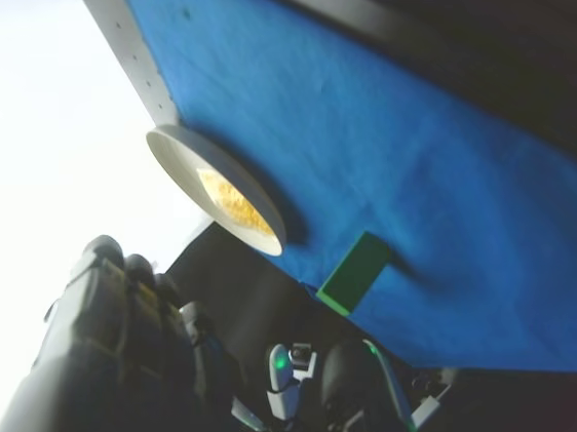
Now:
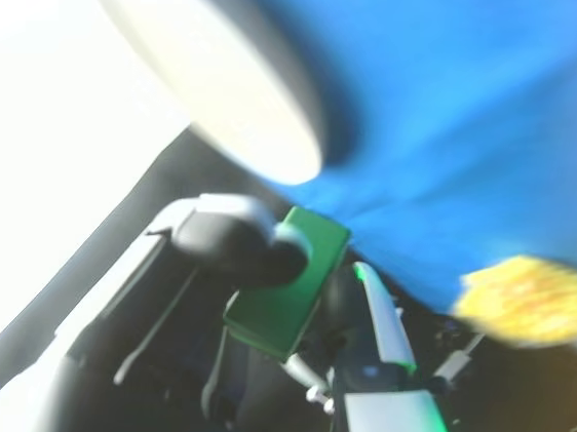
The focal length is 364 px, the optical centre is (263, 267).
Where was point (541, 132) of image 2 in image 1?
[371, 206]
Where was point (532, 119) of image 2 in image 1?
[364, 200]
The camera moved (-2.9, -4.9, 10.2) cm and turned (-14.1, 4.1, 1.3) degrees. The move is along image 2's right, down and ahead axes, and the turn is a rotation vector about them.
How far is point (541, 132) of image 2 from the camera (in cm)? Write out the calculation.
Match in image 1: (371, 206)
Lens distortion: too large to triangulate
Depth by eye ≈ 9.1 cm
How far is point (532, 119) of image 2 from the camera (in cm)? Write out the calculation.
Match in image 1: (364, 200)
Lens distortion: too large to triangulate
Depth by eye ≈ 8.9 cm
